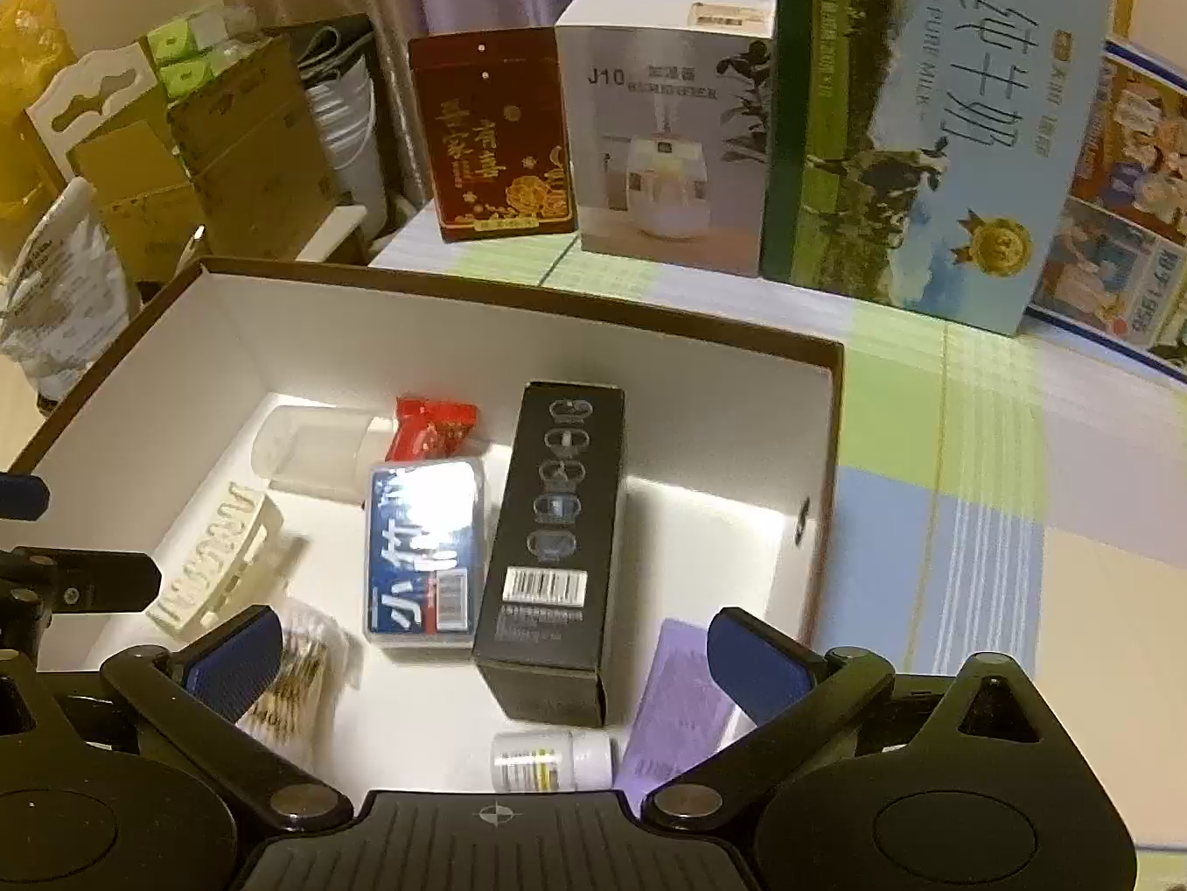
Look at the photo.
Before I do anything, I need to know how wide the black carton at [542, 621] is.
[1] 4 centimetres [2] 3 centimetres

1

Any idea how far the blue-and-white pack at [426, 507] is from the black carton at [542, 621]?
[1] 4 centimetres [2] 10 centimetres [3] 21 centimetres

2

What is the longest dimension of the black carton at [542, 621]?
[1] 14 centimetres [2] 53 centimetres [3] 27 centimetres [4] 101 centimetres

1

